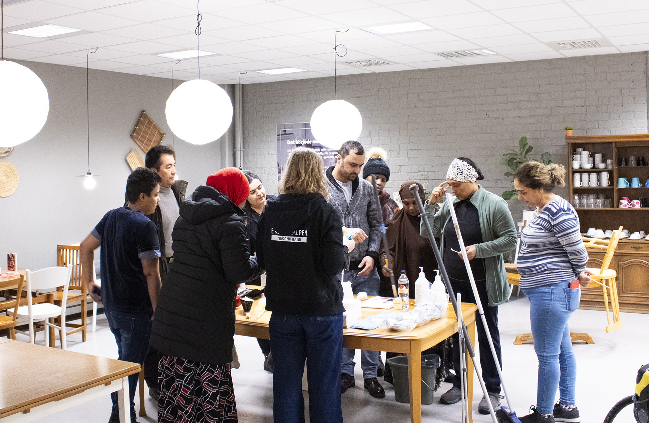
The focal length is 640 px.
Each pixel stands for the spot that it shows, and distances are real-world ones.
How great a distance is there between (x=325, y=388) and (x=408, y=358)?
56 cm

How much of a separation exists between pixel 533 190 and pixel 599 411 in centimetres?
153

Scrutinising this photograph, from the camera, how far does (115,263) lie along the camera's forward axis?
12.0 feet

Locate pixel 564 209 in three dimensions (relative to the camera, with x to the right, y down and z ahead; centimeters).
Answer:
(134, -1, 354)

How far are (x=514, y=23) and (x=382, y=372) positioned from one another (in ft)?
10.6

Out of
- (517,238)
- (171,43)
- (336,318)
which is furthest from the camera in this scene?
(171,43)

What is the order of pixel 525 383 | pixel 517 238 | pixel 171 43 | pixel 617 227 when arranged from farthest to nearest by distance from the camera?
pixel 617 227 → pixel 171 43 → pixel 525 383 → pixel 517 238

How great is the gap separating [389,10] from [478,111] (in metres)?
3.32

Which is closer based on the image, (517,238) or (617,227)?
(517,238)

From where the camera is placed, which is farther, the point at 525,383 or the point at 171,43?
the point at 171,43

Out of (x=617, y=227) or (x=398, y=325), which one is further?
(x=617, y=227)

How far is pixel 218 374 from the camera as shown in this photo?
10.8 ft

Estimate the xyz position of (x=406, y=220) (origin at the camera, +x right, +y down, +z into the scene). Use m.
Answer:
(0.58, 0.06, 4.45)

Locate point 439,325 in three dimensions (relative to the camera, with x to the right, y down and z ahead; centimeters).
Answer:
(62, 62, 344)

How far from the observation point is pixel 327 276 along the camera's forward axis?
10.0ft

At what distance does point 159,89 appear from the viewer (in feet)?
28.7

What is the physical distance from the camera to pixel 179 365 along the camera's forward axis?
10.8 feet

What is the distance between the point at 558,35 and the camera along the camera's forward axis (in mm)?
6143

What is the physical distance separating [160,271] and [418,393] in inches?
73.2

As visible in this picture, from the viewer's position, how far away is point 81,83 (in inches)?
305

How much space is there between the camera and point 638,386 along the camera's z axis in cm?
290

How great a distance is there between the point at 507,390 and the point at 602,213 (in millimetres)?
3840

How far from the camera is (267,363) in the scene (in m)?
4.92
